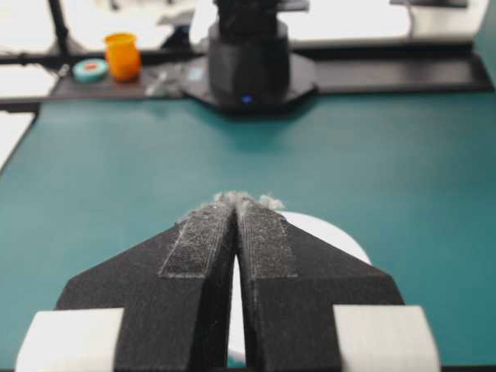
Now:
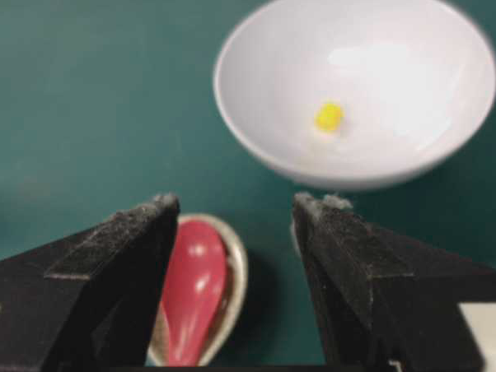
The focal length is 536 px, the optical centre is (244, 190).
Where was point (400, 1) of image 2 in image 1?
[318, 226]
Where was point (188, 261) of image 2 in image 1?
out of view
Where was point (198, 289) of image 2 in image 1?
out of view
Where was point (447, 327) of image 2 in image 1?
on the gripper
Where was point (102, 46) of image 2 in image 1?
[90, 237]
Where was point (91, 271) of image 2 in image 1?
on the gripper
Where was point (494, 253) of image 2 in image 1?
out of view
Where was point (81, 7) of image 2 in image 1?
[75, 204]
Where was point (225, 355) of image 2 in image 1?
out of view
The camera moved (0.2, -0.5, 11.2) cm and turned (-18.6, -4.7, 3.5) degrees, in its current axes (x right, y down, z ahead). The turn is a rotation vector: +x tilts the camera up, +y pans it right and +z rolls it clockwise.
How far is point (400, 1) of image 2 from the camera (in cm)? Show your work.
Same point in image 1: (318, 226)
Lens distortion: small
Without the rotation = (318, 226) rotated by (18.6, 4.7, -3.5) degrees = (364, 42)
Shift in y = 42 − 1 = 41 px
Pixels from centre = 42 − 190 = -148 px
Depth = (focal length × move down − pixels from centre × move ahead) ÷ shift = (536 × (-0.5) − (-148) × 11.2) ÷ 41 = (-268 − (-1657.6)) ÷ 41 = 1389.6 ÷ 41 = 33.9 cm
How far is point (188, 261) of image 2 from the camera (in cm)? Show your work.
Same point in image 1: out of view, so can't triangulate
Depth by eye ≈ 28.9 cm
